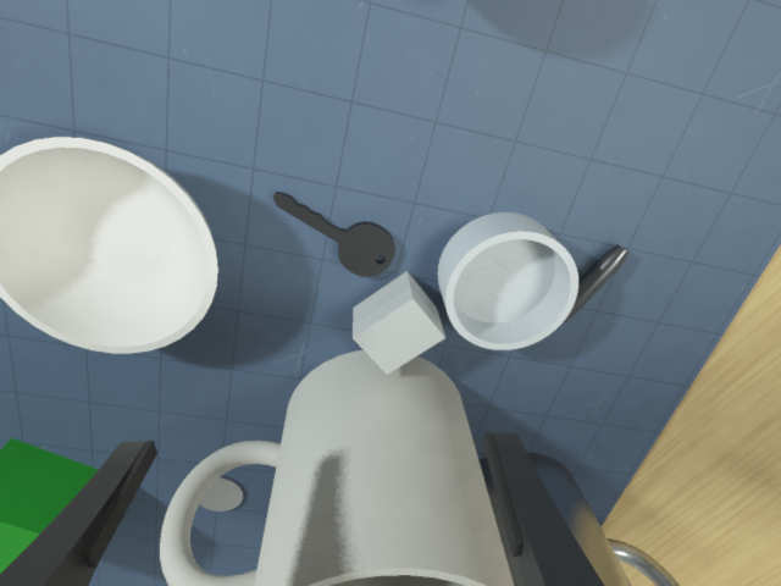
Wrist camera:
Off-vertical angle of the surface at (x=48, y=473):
0°
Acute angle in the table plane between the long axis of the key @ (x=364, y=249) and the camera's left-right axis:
44°
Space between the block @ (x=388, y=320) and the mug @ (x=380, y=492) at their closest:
0.4 centimeters
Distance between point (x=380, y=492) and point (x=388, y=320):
6.2 centimeters
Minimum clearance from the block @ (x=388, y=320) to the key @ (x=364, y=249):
0.7 centimeters
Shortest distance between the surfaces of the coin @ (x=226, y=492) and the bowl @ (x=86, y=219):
9.8 centimeters
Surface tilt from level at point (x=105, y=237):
0°
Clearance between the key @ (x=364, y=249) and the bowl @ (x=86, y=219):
2.6 centimeters
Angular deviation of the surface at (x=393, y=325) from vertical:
90°
